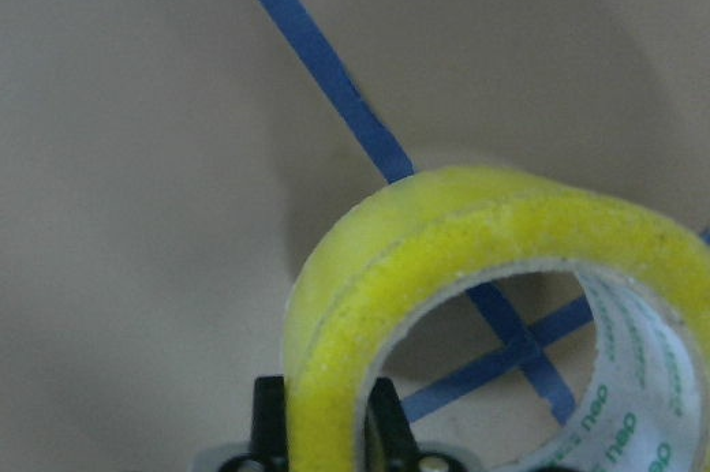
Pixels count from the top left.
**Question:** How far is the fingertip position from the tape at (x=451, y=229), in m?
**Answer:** The fingertips are 0.065 m from the tape at (x=451, y=229).

